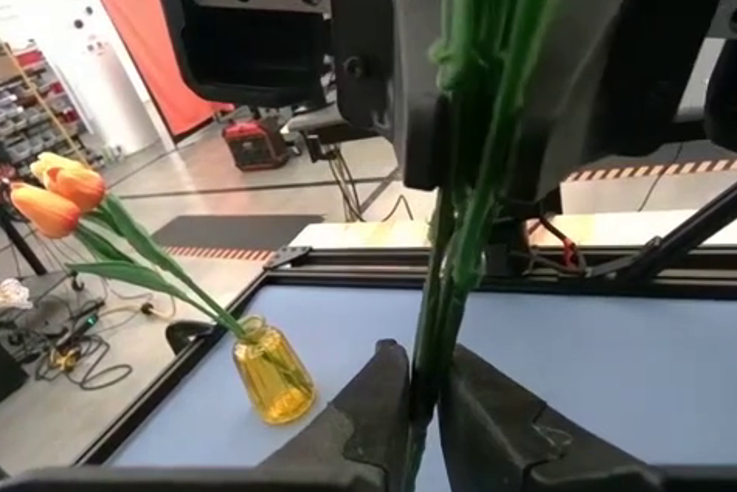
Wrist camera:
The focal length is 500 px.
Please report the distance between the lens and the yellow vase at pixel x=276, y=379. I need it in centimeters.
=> 50.2cm.
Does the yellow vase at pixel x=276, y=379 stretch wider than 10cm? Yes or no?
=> No.
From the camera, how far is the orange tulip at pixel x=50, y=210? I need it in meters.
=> 0.349m.
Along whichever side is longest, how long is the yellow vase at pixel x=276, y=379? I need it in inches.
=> 4.5in.
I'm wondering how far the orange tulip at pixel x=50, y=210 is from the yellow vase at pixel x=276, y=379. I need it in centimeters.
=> 25.0cm.
